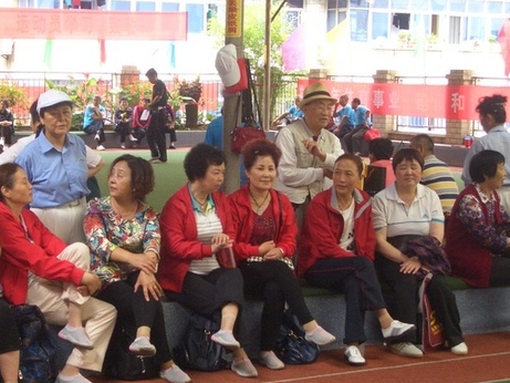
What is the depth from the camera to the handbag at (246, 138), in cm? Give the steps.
Opposite edges: (231, 150), (264, 130)
Actual span across the view ≈ 23.3 cm
Apparent span = sqrt((264 - 231)^2 + (150 - 130)^2) = 39 px
Focal length ≈ 1190 px
Distance = focal length * actual span / apparent span = 1190 * 23.3 / 39 = 710.9 cm
